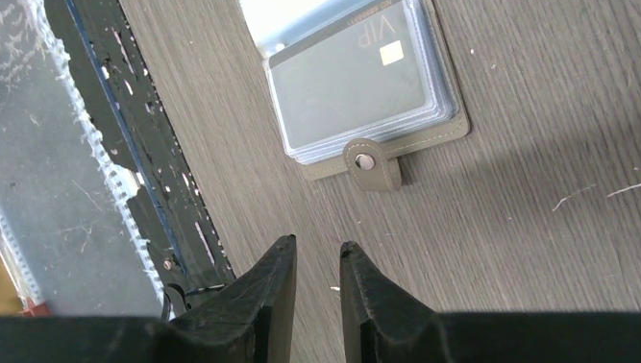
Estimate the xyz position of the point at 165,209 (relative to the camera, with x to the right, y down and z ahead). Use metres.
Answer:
(-0.135, 0.025, 0.363)

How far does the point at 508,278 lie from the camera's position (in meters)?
0.20

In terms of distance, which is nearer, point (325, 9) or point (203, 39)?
point (325, 9)

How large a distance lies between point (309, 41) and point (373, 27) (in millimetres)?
38

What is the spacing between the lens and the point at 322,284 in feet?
0.91

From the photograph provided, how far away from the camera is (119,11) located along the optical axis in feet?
1.07

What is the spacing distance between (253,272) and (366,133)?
11.7 cm

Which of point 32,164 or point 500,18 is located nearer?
point 500,18

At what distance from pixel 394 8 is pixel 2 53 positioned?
18.64 inches

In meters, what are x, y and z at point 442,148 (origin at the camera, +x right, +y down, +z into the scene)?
(0.060, -0.016, 0.204)

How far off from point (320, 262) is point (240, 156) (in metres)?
0.09

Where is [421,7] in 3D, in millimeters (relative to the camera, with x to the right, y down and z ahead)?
(45, -78, 188)

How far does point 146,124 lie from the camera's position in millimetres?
345

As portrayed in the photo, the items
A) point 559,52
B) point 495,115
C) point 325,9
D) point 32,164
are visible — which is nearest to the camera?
point 559,52

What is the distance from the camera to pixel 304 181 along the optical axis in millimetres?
262

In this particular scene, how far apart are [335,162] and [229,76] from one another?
99mm

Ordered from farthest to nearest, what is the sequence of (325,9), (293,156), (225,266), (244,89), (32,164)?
1. (32,164)
2. (225,266)
3. (244,89)
4. (293,156)
5. (325,9)

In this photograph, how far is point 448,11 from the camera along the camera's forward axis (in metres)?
0.19

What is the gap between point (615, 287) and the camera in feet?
0.57

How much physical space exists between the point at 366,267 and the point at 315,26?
0.15 m

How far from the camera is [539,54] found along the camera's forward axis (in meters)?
0.17

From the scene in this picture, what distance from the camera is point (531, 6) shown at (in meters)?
0.17

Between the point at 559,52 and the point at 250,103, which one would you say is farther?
the point at 250,103
